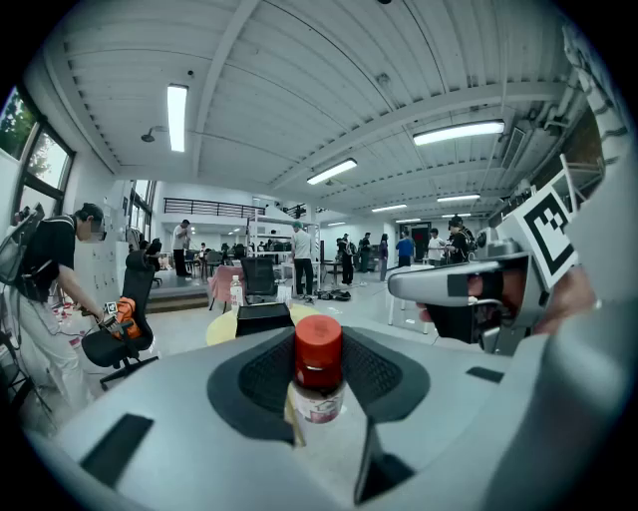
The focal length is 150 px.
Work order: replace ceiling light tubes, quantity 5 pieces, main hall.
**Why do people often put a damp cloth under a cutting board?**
It keeps the board from sliding around while they chop.

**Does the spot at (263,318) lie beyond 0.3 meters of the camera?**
Yes

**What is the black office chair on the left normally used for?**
Sitting at a desk

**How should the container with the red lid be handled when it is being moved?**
Grip it firmly but gently around its sides and keep it upright.

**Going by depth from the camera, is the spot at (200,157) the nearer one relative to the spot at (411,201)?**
Yes

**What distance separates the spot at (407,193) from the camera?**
The depth is 4.21 meters.

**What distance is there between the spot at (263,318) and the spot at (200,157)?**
Somewhere around 3.29 meters.

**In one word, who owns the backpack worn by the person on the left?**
Unknown

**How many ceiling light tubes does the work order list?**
5 pieces

